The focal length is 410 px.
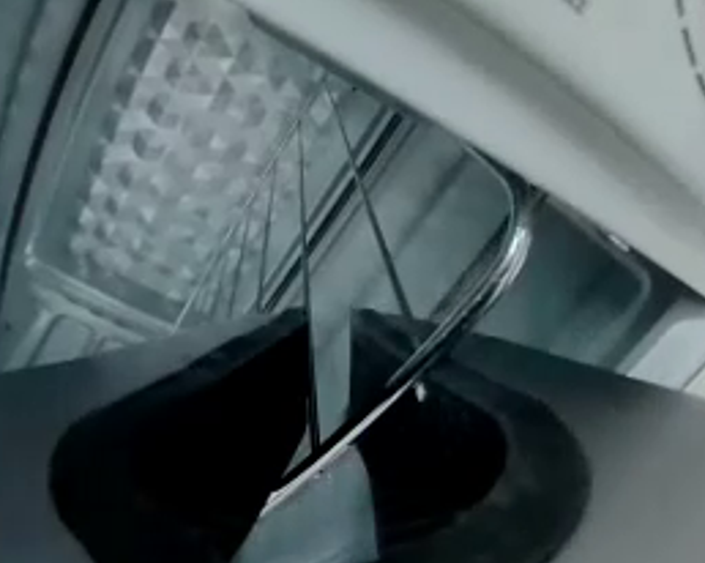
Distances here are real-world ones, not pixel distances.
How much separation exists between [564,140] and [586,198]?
16 millimetres

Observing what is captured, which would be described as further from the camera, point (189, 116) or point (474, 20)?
point (189, 116)

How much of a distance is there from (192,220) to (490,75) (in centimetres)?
28.8

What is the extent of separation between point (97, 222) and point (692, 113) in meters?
0.36

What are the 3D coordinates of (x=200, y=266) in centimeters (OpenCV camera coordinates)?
(-12.2, -0.8, 33.3)

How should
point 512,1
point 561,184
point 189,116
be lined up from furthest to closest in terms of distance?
1. point 189,116
2. point 561,184
3. point 512,1

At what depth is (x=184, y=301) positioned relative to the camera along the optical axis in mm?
353

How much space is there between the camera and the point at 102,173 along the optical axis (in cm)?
27.5

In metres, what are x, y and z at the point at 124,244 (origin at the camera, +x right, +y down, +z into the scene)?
(-0.184, -0.020, 0.314)

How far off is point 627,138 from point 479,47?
0.118 feet

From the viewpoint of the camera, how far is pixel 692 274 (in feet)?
0.30

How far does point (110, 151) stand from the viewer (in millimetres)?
266

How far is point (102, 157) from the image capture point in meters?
0.27

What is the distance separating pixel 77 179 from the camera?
276 millimetres

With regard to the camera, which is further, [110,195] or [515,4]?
[110,195]

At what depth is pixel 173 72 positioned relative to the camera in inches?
9.30

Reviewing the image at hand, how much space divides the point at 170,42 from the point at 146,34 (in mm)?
19

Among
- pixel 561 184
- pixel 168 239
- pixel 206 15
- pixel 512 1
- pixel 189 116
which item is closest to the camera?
pixel 512 1

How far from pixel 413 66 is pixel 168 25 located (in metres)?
0.24

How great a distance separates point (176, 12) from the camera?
211 millimetres

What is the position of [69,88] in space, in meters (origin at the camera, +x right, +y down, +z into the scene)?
(-0.204, -0.122, 0.233)

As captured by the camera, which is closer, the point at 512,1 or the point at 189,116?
the point at 512,1

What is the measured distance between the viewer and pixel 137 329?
36.1cm
